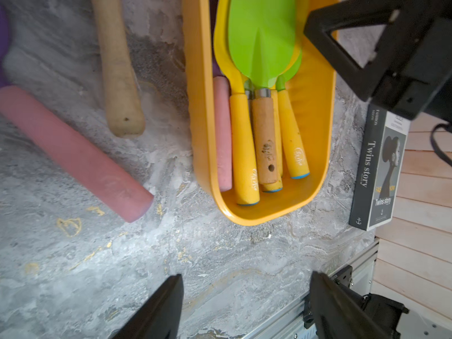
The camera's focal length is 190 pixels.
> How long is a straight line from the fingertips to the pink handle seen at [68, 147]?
5.2 inches.
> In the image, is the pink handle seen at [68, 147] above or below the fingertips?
Above.
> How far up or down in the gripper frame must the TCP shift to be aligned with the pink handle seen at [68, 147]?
1.9 inches up.
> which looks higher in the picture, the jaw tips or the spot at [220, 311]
The jaw tips.
